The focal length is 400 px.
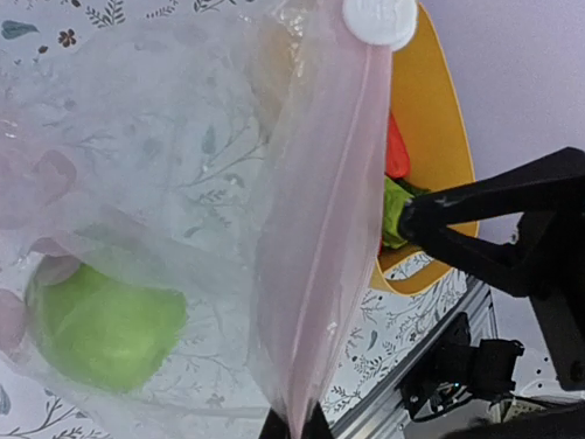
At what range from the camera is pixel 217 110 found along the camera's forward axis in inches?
13.48

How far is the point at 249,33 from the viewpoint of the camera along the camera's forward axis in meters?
0.359

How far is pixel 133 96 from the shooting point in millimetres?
312

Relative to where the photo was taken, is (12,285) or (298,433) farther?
(12,285)

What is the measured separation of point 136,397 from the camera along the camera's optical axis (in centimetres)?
30.1

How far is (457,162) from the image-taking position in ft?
1.458

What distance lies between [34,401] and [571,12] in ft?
2.478

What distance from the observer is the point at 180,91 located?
0.334 metres

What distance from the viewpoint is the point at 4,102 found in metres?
0.243

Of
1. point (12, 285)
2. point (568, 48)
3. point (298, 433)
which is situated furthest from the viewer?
point (568, 48)

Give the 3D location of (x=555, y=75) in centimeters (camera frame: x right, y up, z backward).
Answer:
(38.5, 21.0, -47.0)

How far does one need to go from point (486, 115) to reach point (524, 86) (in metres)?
0.082

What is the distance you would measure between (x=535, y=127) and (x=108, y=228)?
0.587 metres

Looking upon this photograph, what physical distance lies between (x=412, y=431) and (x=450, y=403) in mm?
92

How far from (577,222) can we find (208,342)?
282 mm

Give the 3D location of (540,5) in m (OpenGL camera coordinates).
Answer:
(0.360, 0.309, -0.443)

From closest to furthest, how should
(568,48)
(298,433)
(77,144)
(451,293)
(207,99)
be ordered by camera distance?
(298,433) → (77,144) → (207,99) → (568,48) → (451,293)

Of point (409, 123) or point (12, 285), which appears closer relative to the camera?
point (12, 285)

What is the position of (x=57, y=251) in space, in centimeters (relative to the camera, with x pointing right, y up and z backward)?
(-17.8, -2.5, -26.7)

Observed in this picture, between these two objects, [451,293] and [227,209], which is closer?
[227,209]

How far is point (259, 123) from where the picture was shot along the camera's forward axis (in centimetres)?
34.8

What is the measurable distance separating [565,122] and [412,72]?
10.43 inches

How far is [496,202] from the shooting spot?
0.431 feet
